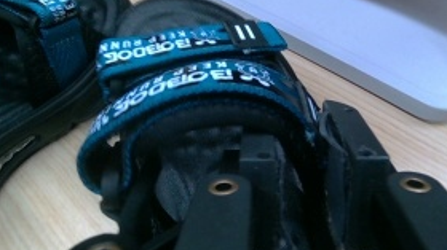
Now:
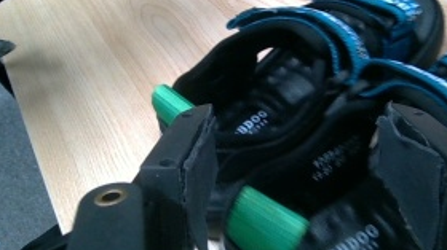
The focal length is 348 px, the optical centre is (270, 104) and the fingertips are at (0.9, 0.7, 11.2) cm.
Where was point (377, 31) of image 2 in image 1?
[28, 30]
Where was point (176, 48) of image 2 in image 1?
out of view
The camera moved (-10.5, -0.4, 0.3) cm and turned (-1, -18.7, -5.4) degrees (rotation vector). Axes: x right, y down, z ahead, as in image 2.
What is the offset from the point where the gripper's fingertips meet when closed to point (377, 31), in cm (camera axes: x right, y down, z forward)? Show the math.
Same point in image 1: (28, 30)
Lens distortion: small
Corrected for the turn = (28, 30) rotated by (1, 18.7, 5.4) degrees = (175, 20)
Shift in x = 175 - 377 = -202 px
Pixels from centre = 175 - 270 = -95 px
Depth = (focal length * move right - pixels from centre * move ahead) / shift = (348 * (-10.5) - (-95) * 0.3) / (-202) = (-3654 - (-28.5)) / (-202) = -3625.5 / (-202) = 17.9 cm
Right of the camera = (x - centre x) * depth / focal length = (377 - 270) * 17.9 / 348 = 5.5 cm
Down from the camera = (y - centre y) * depth / focal length = (31 - 104) * 17.9 / 348 = -3.8 cm
From the fingertips = (right, down, depth) - fingertips = (5.5, -3.8, 17.9) - (0.9, 0.7, 11.2) = (4.6, -4.5, 6.7) cm
Between the fingers? no
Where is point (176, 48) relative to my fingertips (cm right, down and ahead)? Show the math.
Same point in image 1: out of view, so can't triangulate
Estimated depth ~ 27.5 cm
Right of the camera = (x - centre x) * depth / focal length = (176 - 270) * 27.5 / 348 = -7.4 cm
Down from the camera = (y - centre y) * depth / focal length = (48 - 104) * 27.5 / 348 = -4.4 cm
From the fingertips = (right, down, depth) - fingertips = (-7.4, -4.4, 27.5) - (0.9, 0.7, 11.2) = (-8.3, -5.1, 16.3) cm
Between the fingers? no
